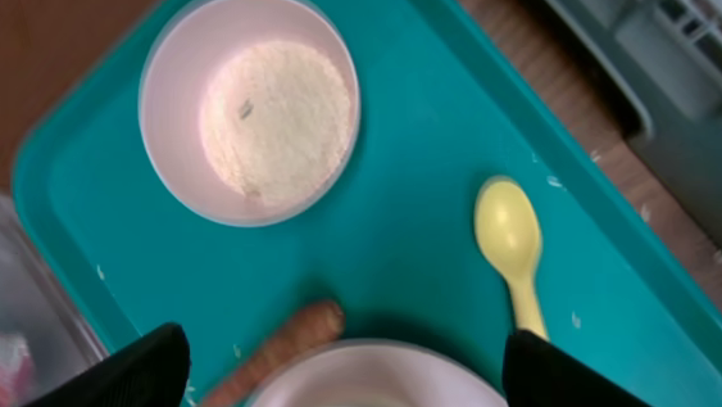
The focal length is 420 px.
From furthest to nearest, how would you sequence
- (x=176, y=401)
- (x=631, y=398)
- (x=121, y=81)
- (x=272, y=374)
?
(x=121, y=81), (x=272, y=374), (x=176, y=401), (x=631, y=398)

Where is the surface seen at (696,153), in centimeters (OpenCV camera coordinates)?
(14.9, -2.2, 18.6)

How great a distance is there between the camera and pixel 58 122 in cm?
27.5

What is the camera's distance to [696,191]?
205 millimetres

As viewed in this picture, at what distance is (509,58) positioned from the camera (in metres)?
0.233

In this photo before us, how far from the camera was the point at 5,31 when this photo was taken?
0.292m

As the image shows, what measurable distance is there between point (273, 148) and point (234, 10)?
0.249ft

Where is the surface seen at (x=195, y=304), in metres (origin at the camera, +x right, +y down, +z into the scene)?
(-0.110, 0.067, 0.274)

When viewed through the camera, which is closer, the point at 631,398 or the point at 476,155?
the point at 631,398

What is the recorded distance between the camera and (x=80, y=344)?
0.283m

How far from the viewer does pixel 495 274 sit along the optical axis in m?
0.240

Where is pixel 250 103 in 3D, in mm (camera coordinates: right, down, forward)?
(-66, -59, 245)

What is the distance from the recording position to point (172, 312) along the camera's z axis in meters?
0.277

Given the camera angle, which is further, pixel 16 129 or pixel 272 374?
pixel 16 129

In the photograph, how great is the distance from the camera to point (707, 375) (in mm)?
226

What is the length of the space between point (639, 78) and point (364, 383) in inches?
8.18

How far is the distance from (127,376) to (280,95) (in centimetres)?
19.5

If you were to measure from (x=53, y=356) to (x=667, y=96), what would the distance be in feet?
1.274

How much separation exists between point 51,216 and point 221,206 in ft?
0.509

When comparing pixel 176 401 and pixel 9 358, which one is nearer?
pixel 176 401

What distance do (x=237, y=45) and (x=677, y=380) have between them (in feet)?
0.985

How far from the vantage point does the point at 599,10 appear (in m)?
0.176

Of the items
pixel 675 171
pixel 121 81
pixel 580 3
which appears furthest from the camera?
pixel 121 81
